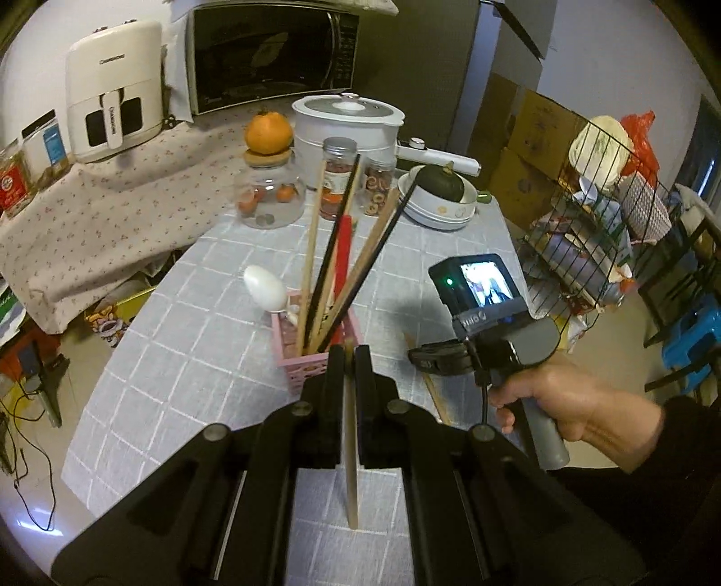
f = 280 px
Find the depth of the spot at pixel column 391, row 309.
38.8 centimetres.
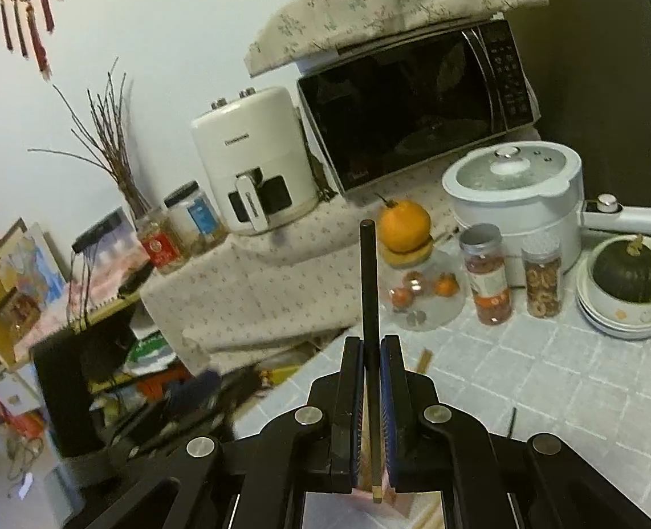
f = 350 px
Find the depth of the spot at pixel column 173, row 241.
77.5 centimetres.
